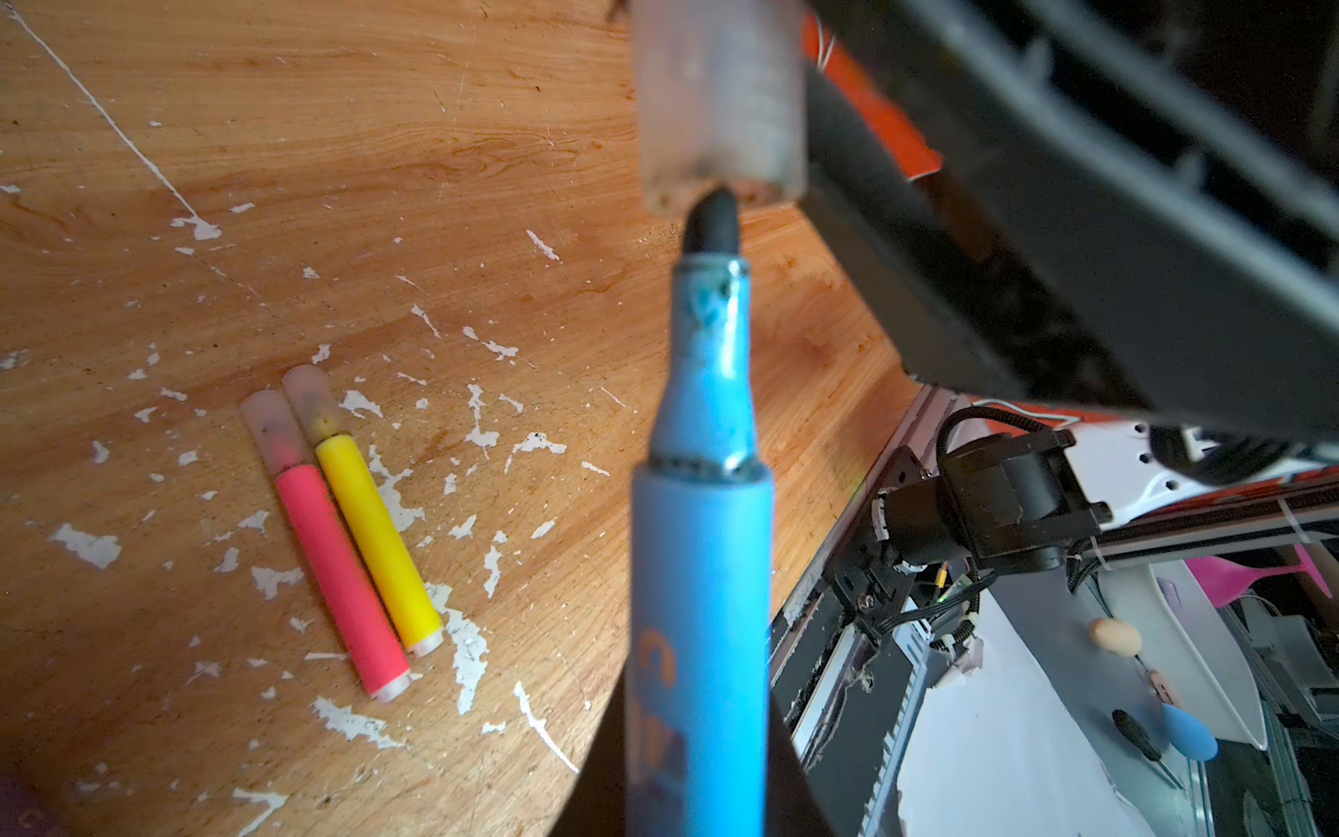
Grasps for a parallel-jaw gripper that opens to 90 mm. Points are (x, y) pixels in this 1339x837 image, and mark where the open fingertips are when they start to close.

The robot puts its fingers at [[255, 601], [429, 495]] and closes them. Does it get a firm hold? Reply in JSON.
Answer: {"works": true}

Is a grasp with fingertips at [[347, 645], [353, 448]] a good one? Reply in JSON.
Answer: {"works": false, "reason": "too_narrow"}

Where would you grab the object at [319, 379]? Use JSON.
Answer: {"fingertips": [[268, 561], [409, 499]]}

